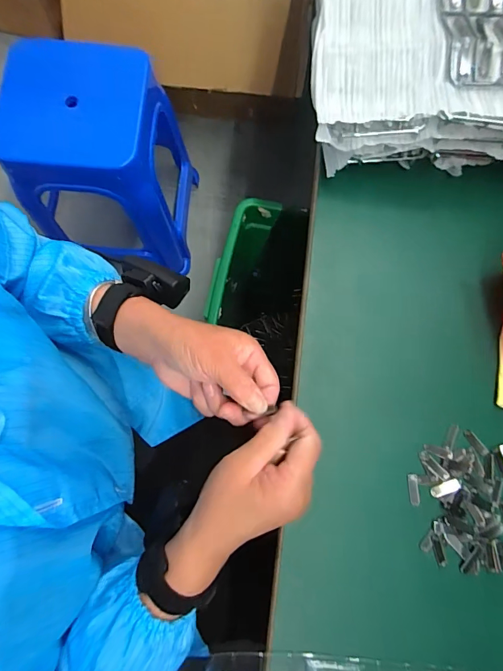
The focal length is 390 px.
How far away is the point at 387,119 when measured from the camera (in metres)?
0.354

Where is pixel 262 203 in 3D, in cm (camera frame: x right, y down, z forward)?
(1.7, -20.4, 60.3)

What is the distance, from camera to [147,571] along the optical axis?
30.4 cm

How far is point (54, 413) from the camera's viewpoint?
29.6 cm

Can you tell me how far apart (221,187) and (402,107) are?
1012 millimetres

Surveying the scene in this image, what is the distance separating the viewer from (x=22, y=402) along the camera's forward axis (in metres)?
0.264

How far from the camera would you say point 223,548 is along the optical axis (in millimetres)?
287

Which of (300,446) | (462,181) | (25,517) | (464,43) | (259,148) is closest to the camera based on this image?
(25,517)

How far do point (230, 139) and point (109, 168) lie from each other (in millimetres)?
689

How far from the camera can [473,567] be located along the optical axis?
0.354m

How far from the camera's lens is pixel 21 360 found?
27.1 cm

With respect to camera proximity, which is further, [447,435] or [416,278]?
[416,278]

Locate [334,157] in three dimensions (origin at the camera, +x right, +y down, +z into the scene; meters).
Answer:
(0.084, -0.181, 0.396)

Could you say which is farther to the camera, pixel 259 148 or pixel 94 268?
pixel 259 148

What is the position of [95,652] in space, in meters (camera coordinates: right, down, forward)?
(-0.114, 0.231, 0.284)

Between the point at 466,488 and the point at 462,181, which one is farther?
the point at 462,181

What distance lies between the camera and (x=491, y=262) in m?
0.415

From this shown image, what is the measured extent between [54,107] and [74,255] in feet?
1.919

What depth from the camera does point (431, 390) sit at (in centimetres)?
39.9

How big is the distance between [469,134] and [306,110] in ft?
3.428

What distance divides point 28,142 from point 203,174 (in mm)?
635

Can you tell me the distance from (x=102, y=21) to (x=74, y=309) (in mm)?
1031

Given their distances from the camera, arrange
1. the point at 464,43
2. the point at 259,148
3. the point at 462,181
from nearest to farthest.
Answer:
1. the point at 464,43
2. the point at 462,181
3. the point at 259,148
